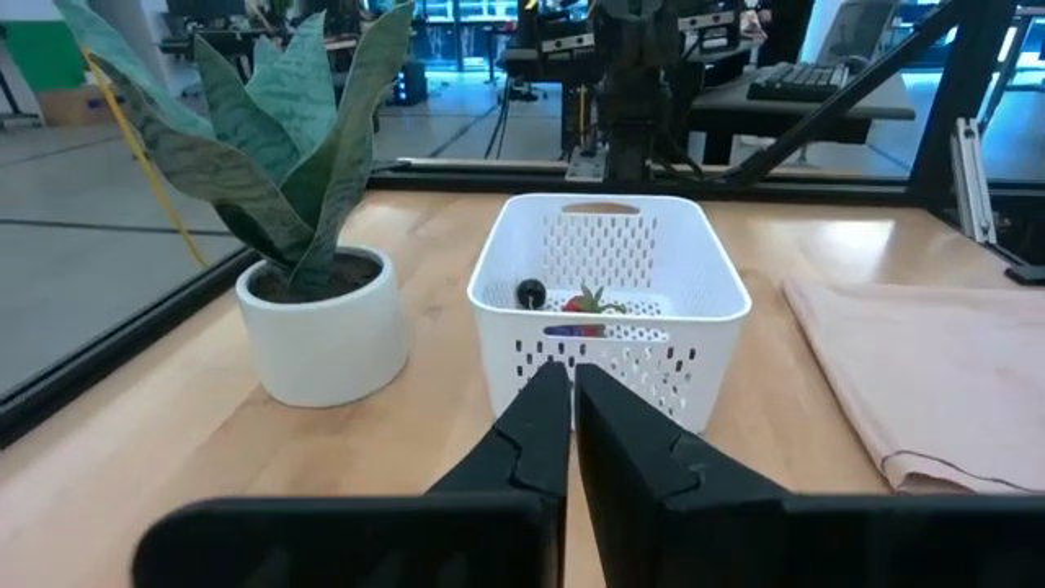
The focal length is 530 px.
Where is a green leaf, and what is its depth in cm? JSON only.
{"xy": [249, 129], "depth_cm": 28.4}
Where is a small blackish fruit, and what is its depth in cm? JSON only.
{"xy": [531, 294], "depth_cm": 42.6}
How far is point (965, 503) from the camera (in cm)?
3.6
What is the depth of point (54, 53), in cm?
472.8
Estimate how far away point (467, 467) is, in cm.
6.5
